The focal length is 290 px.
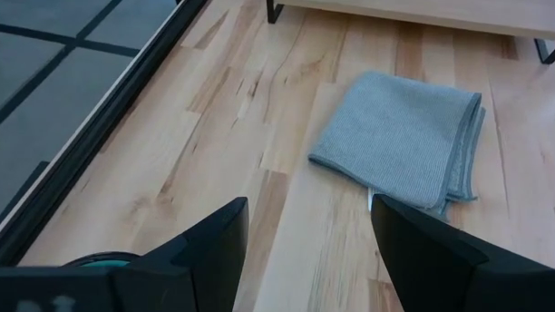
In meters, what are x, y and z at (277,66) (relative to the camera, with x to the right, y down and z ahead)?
(-0.001, -0.125, 0.413)

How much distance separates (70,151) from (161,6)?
204.3cm

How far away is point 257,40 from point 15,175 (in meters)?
1.463

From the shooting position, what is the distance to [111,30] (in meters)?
1.885

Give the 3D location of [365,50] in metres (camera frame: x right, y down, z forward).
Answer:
(0.128, -0.154, 0.427)

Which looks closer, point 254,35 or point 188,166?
point 188,166

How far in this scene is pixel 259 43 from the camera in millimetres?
443

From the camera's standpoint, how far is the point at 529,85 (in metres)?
0.379

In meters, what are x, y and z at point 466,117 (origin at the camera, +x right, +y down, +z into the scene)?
(0.205, -0.042, 0.314)

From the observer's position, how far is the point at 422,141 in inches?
12.52

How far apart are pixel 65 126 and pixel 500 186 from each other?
5.723ft

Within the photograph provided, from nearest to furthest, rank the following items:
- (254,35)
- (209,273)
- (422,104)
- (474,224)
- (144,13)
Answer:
(209,273)
(474,224)
(422,104)
(254,35)
(144,13)

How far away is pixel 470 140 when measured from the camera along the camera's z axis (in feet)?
1.049

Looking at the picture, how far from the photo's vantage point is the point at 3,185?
4.245ft

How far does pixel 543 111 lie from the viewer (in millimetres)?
356

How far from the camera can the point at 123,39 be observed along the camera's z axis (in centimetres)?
182.9

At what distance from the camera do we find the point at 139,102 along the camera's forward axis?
385 mm

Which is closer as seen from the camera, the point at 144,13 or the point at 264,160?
the point at 264,160

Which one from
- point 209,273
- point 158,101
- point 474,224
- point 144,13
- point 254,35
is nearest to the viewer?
point 209,273

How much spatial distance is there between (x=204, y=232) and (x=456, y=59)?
0.460m

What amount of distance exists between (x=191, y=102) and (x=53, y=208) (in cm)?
19.0

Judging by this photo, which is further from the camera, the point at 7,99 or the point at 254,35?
the point at 7,99

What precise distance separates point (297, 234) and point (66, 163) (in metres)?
0.261
